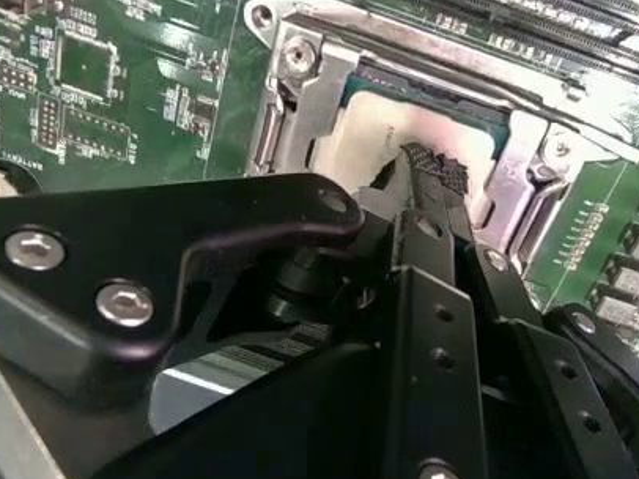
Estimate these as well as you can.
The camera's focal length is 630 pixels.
1. So how much further back is the chip near [380, 136] than the spot at pixel [320, 229], then?
59 mm.
2. What's the as-the-crow-flies distance from the chip near [380, 136] to the spot at pixel [417, 441]?
107 mm.
3. What's the depth of the spot at pixel [398, 408] in this frame?
70 mm.
4. What is the distance between the camera and the spot at pixel [394, 126]?
157 mm.
5. What's the distance from my viewpoint to the spot at pixel [417, 441]?
66 mm.
6. Is the camera more than 100 mm away from the spot at pixel [383, 434]? True or false?
False.
7. depth check: the spot at pixel [291, 292] vs the spot at pixel [557, 465], which is farther
The spot at pixel [291, 292].
